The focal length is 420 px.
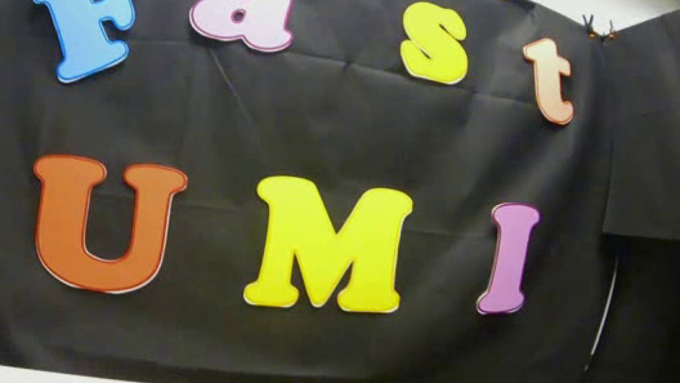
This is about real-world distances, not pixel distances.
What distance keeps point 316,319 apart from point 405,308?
19.5cm

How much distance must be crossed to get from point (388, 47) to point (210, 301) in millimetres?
727

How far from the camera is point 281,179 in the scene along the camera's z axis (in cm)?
80.4

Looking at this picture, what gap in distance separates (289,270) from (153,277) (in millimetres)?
267

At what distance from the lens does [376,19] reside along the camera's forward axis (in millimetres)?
887

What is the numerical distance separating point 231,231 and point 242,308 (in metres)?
0.176

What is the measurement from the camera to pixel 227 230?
766 millimetres

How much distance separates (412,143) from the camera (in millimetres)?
887

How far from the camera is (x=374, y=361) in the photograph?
81.1cm

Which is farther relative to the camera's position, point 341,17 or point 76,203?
point 341,17

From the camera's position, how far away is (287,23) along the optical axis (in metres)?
0.826

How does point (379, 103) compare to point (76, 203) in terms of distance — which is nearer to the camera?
point (76, 203)

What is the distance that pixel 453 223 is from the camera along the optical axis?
35.12 inches

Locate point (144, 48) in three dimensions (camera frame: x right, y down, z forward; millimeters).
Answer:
(-378, -347, 735)

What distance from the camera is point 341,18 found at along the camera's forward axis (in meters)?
0.867

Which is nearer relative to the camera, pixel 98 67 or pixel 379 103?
pixel 98 67

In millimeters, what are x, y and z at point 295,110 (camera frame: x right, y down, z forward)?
(-84, -186, 820)

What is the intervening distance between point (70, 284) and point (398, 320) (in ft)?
2.240

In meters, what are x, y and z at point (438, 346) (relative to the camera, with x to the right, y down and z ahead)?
(0.240, 0.368, 0.835)

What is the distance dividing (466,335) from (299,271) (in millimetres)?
424

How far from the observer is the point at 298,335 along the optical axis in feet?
2.593
